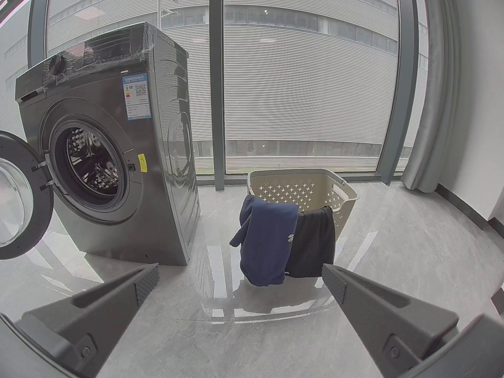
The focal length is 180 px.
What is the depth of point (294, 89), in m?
1.097
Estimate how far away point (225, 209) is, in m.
1.060
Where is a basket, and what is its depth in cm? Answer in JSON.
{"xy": [307, 189], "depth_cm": 76.4}
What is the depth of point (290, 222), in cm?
46.8
